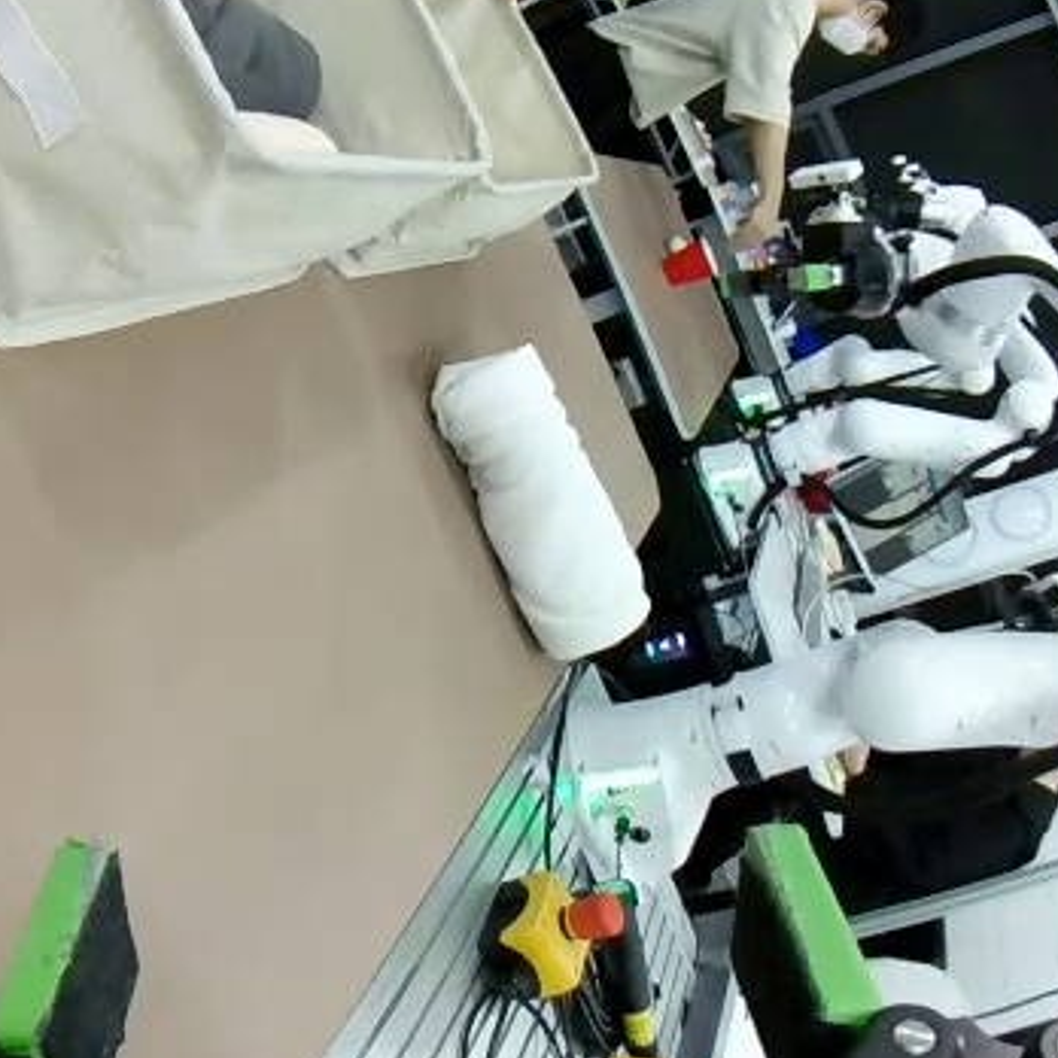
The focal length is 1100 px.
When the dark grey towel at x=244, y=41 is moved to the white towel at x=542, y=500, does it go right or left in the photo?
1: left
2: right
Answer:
2
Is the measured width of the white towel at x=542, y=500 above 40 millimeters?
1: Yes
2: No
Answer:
1
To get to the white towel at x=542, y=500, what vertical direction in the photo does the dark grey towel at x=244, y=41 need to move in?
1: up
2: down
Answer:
2
